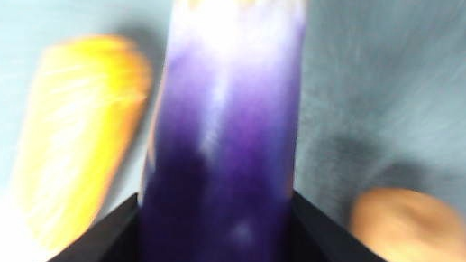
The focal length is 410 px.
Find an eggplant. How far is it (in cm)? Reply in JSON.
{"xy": [217, 178], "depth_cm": 9.7}
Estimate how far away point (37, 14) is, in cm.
22.8
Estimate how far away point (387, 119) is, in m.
0.198
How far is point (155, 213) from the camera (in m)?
0.103
